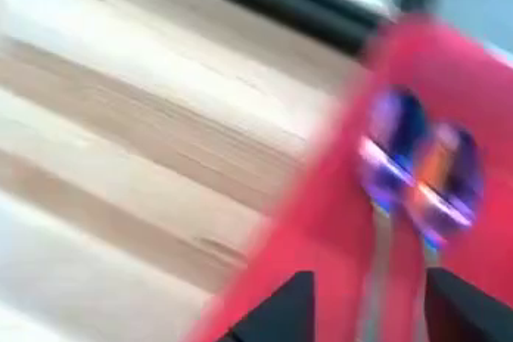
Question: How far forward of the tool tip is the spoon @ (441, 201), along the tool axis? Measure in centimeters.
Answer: Only counting the approach direction, the spoon @ (441, 201) is forward of the fingertip plane by 11.4cm.

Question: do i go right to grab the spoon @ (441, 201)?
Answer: yes

